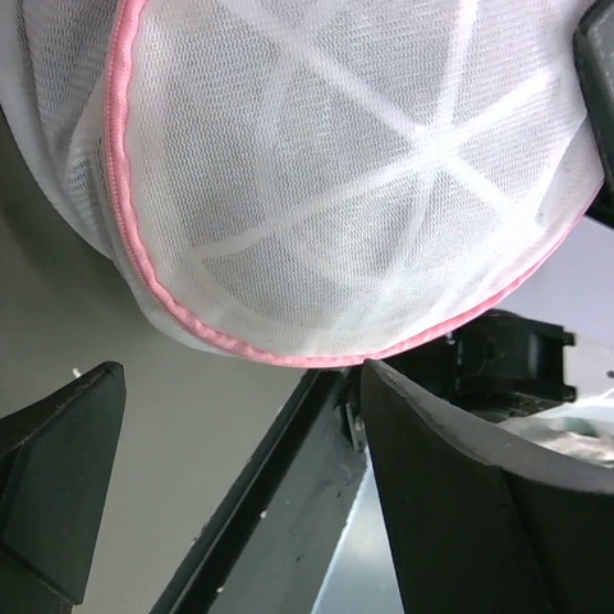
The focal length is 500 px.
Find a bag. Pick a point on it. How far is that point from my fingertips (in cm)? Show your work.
Where the fingertips would meet: at (240, 372), depth ≈ 14.9 cm
Bag: at (333, 166), depth ≈ 12.6 cm
Ahead = object depth − fingertip depth = 12.6 − 14.9 = -2.3 cm
Right of the fingertips ≈ 2.3 cm
Down from the fingertips ≈ -5.5 cm
Distance = √(ahead² + right² + down²) = √((-2.3)² + 2.3² + (-5.5)²) = 6.4 cm
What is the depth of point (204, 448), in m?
0.259
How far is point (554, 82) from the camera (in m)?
0.127
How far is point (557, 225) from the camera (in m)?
0.160
